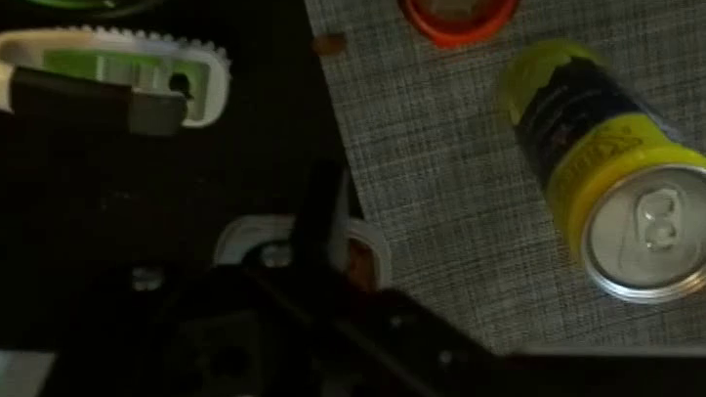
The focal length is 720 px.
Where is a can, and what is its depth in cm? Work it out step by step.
Pixel: (638, 193)
Edges: (556, 225), (662, 119)
Apparent span = sqrt((662 - 556)^2 + (225 - 119)^2) = 150 px
Real span ≈ 5.8 cm
Distance = focal length * real span / apparent span = 720 * 5.8 / 150 = 27.8 cm
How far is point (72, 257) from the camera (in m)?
0.395
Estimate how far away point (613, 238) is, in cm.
26.2
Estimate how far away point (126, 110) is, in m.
0.297
